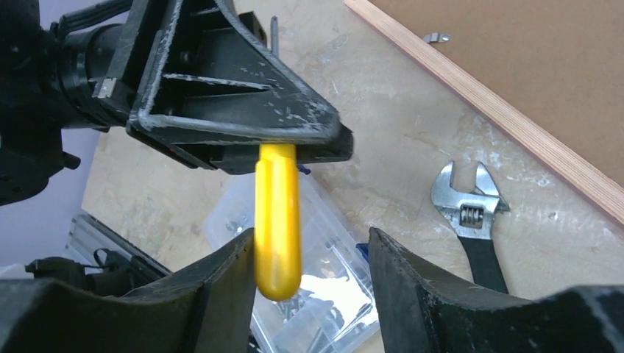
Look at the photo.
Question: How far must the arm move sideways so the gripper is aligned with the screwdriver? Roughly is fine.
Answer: 13 mm to the left.

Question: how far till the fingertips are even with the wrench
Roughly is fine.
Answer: Roughly 65 mm.

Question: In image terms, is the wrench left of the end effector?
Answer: No.

